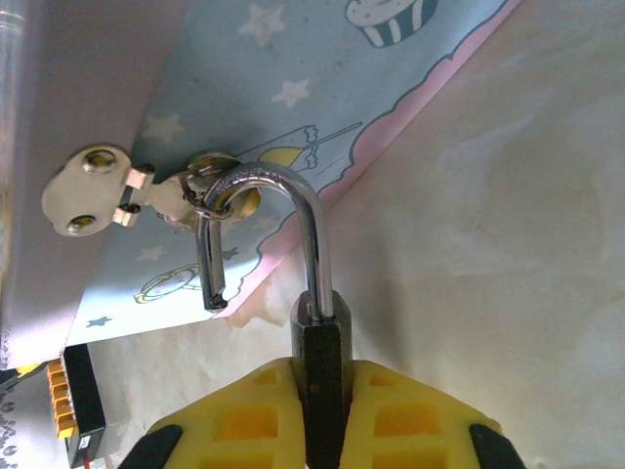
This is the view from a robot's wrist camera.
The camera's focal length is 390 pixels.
Query: Which word wrongly describes where the padlock at pixel column 321, row 356 is relative to the hasp at pixel column 209, row 191, left or right?
Result: Left.
Query: If the padlock at pixel column 321, row 356 were stacked directly on top of the hasp at pixel column 209, row 191, which way would the padlock at pixel column 321, row 356 have to shift sideways in the image: left or right?
Result: Left.
